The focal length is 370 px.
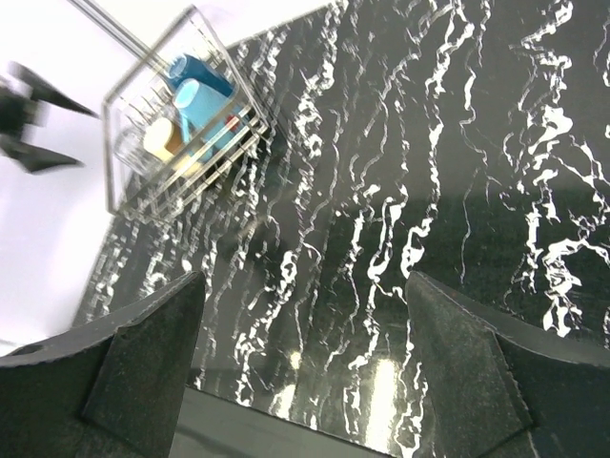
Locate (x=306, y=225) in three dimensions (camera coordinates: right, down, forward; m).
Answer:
(-0.003, -0.010, 0.516)

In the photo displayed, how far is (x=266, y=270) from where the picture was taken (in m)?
0.524

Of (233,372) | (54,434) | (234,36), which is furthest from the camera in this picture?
(234,36)

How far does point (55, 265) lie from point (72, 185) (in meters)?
0.181

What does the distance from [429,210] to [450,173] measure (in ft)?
0.164

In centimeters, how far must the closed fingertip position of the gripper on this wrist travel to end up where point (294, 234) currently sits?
37.4

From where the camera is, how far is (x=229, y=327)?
52.2 centimetres

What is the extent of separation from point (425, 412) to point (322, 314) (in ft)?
0.507

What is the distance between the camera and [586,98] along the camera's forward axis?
0.375 meters

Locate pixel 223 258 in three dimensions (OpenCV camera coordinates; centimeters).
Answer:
(-13.3, 3.9, 58.4)

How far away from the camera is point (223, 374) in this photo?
495 millimetres

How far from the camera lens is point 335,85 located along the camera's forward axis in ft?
1.955

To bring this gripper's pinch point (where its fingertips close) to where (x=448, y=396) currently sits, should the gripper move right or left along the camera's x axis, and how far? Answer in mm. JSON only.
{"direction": "right", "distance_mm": 43}

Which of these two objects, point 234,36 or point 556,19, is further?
point 234,36

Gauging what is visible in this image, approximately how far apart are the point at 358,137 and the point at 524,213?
0.798 feet

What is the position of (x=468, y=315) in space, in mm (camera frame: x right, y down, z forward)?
(42, 21, 97)

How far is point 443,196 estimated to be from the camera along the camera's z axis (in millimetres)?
421

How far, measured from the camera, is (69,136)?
0.826 m

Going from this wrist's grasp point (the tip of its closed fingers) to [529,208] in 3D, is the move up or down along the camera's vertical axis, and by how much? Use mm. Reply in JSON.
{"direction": "up", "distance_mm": 44}

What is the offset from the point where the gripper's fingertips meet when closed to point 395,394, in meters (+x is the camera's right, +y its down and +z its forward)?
(0.087, 0.140, 0.219)

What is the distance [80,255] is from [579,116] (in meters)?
0.940

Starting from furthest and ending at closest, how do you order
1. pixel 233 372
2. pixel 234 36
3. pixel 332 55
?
pixel 234 36 → pixel 332 55 → pixel 233 372

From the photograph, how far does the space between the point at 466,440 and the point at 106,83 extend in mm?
1047

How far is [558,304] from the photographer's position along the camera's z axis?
0.322 metres

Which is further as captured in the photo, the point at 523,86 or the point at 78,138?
the point at 78,138

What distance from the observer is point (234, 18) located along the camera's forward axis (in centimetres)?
81.2
